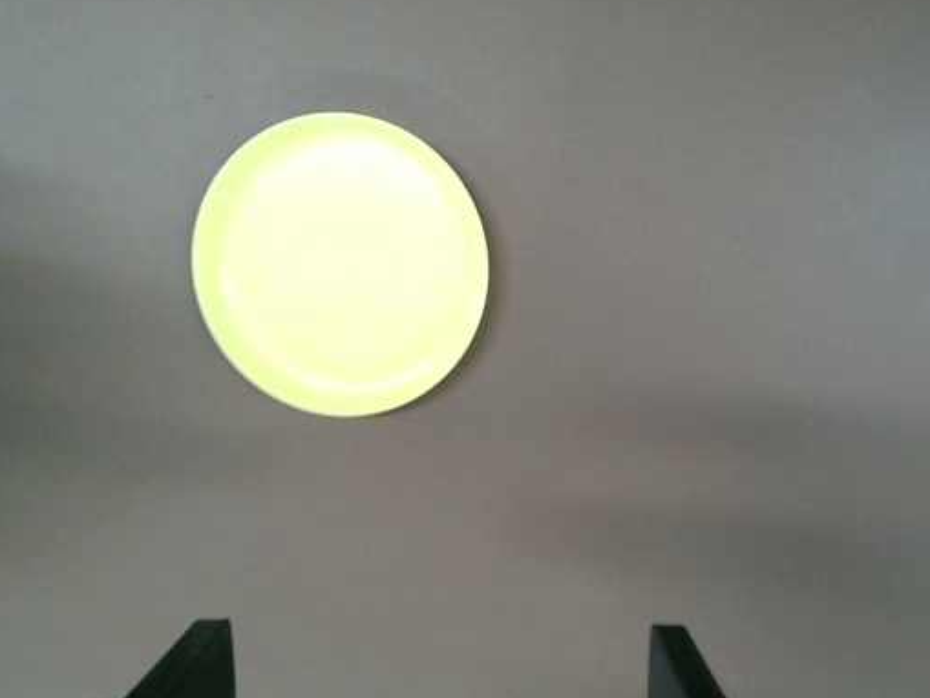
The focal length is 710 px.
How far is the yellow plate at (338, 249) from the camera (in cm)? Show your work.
True size: about 18.4 cm
Edges: (339, 114), (339, 415)
Size in the image = 415 - 114 = 301 px
Depth = focal length * true size / size in the image = 710 * 18.4 / 301 = 43.4 cm
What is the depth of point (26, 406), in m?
0.476
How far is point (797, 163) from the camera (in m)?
0.418
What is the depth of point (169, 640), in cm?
50.2
